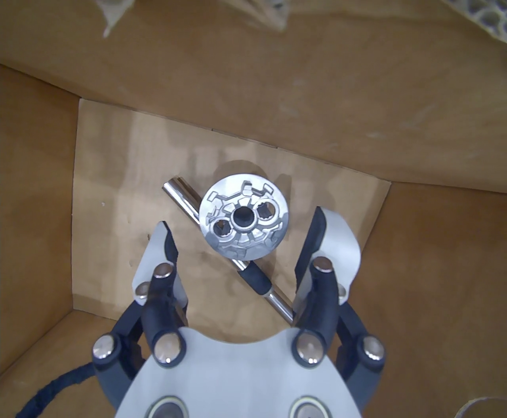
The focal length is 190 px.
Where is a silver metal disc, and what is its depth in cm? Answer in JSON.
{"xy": [243, 212], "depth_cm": 12.7}
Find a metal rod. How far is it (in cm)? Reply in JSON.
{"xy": [187, 199], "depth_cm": 15.8}
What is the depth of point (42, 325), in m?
0.169
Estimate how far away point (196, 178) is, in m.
0.168
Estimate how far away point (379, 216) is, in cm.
18.2
